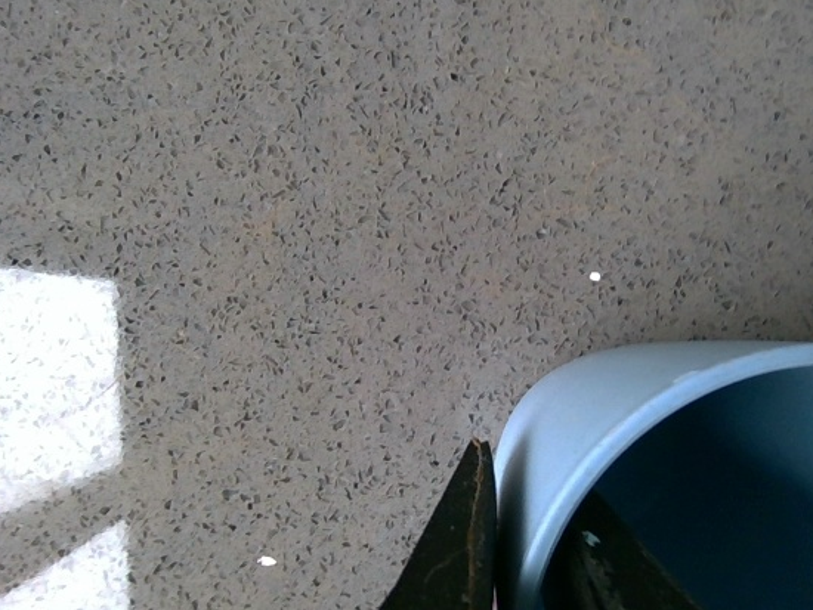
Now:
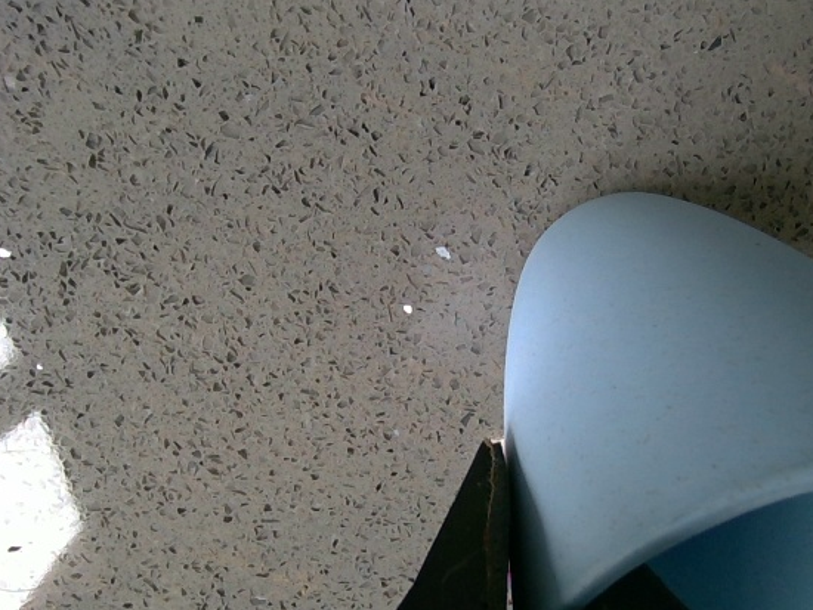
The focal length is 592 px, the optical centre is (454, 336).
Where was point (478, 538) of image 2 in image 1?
on the gripper
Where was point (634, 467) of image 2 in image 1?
moved
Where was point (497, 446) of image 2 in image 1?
on the gripper
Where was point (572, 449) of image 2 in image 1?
moved
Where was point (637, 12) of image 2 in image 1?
out of view
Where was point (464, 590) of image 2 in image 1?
on the gripper
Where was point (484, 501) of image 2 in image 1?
on the gripper
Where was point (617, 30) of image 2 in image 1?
out of view
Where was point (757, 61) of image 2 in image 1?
out of view
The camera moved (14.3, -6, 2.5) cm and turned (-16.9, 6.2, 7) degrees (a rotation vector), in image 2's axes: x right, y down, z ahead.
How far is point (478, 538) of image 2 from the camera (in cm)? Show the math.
Same point in image 1: it moves with the camera, so can't triangulate
Depth ≈ 7.3 cm
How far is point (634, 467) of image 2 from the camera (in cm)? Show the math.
Same point in image 1: it moved, so can't triangulate
Depth ≈ 6.5 cm
